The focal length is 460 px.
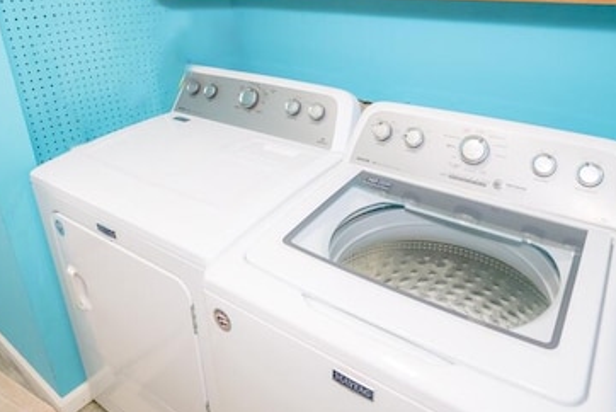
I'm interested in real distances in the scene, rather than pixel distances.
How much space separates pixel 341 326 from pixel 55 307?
1284 millimetres

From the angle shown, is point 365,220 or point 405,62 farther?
point 405,62

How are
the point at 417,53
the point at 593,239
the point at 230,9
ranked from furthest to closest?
1. the point at 230,9
2. the point at 417,53
3. the point at 593,239

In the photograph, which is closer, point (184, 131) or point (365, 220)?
point (365, 220)

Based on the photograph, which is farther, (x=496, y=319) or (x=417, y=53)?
(x=417, y=53)

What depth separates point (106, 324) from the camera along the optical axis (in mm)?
1497

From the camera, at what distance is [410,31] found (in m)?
1.49

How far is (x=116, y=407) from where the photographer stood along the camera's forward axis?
1.79 metres

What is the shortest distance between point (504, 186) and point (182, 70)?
1.32 meters

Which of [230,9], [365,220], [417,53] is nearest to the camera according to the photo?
[365,220]

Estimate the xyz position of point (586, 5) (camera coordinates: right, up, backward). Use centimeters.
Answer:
(73, 53, -118)

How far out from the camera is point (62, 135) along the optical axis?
1554 mm

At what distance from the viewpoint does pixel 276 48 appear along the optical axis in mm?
1818

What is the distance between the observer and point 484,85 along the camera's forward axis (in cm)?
143

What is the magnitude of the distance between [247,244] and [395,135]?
22.1 inches

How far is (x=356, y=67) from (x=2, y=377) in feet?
6.43

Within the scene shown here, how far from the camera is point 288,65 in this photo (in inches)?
71.7

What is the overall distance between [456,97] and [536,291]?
0.68 m

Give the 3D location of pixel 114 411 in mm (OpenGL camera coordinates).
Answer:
(-731, -762, -1826)

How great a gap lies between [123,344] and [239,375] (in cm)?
57

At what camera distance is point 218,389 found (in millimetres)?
1197

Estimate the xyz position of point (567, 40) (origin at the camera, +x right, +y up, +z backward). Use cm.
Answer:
(72, 46, -125)

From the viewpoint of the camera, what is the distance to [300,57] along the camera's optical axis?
1775 millimetres
